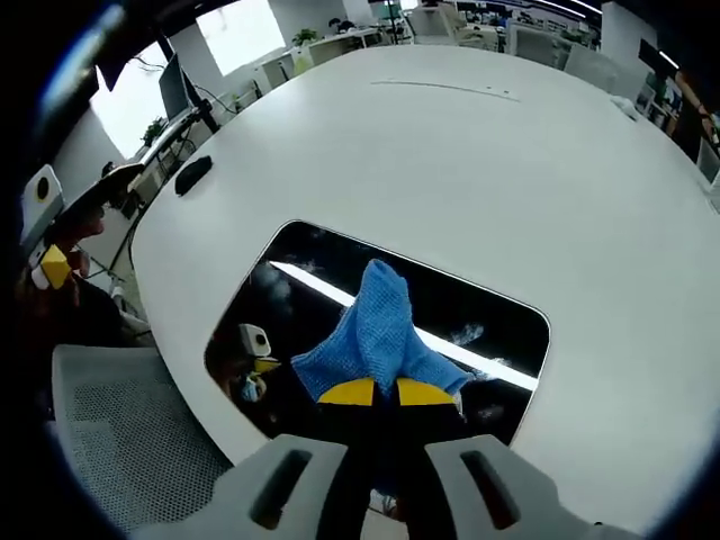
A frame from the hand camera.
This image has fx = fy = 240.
Operator: Now find how far the point at <416, 250> is from the cloth at <377, 332>.
a: 0.084 meters b: 0.044 meters
Robot: a
Operator: Report the depth value at the desk at <484, 169>.
a: 0.198 meters b: 0.291 meters c: 0.134 meters d: 0.429 meters
Robot: a
Operator: Which sits in front relative to the camera, the point at <348, 209> or the point at <420, 375>?
a: the point at <420, 375> b: the point at <348, 209>
Robot: a
Operator: Give me the range from the camera to the cloth at <377, 332>.
a: 0.162 meters b: 0.248 meters c: 0.106 meters
Robot: c
Operator: Check if the point at <252, 343> is closer to camera than the point at <259, 138>.
a: No b: Yes
Robot: b
